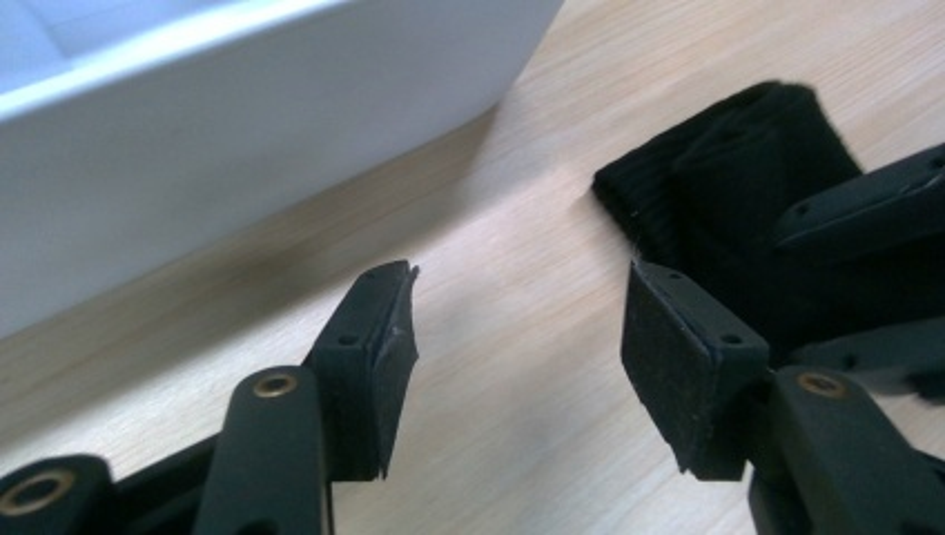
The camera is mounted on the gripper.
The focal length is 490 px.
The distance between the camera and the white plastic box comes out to 0.066 meters.
